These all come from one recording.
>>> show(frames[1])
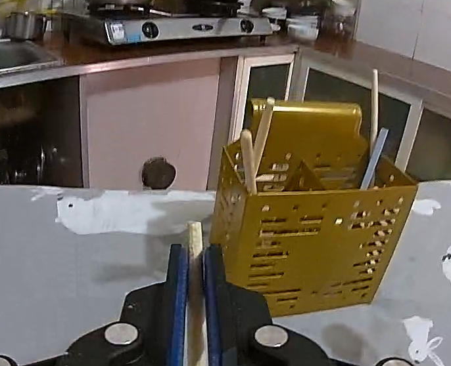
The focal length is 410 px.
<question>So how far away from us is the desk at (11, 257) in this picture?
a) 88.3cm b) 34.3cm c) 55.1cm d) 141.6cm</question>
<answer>b) 34.3cm</answer>
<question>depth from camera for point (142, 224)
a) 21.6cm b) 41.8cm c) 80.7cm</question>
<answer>b) 41.8cm</answer>
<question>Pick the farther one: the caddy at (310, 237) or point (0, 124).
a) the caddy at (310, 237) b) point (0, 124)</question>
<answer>b) point (0, 124)</answer>
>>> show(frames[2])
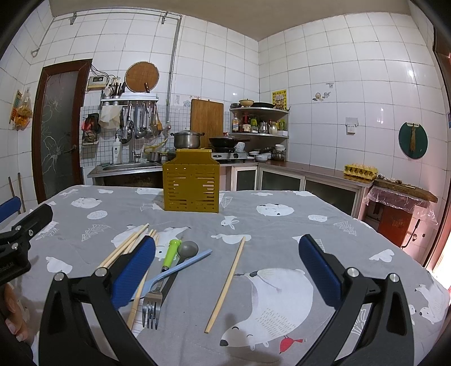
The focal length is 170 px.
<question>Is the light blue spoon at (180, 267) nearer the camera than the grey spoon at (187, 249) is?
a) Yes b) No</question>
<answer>a) Yes</answer>
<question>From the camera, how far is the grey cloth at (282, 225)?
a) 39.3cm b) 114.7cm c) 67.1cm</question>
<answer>a) 39.3cm</answer>
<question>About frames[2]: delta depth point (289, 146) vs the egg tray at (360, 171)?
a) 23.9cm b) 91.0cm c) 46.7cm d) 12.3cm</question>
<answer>b) 91.0cm</answer>
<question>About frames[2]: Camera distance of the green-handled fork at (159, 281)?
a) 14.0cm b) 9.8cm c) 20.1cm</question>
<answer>c) 20.1cm</answer>
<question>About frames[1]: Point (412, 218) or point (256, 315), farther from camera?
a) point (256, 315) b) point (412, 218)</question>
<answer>b) point (412, 218)</answer>
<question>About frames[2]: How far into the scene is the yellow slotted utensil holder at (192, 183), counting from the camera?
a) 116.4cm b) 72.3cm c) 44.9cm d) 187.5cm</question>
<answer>c) 44.9cm</answer>
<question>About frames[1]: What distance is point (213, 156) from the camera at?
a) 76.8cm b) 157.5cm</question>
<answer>b) 157.5cm</answer>
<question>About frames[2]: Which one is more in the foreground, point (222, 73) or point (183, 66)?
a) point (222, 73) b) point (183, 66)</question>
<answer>b) point (183, 66)</answer>
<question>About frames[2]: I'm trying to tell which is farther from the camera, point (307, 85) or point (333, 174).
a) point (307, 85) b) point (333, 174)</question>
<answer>a) point (307, 85)</answer>
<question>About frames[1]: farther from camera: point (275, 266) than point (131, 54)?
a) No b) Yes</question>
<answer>a) No</answer>
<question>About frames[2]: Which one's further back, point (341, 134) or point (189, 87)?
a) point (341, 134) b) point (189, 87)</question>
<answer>b) point (189, 87)</answer>
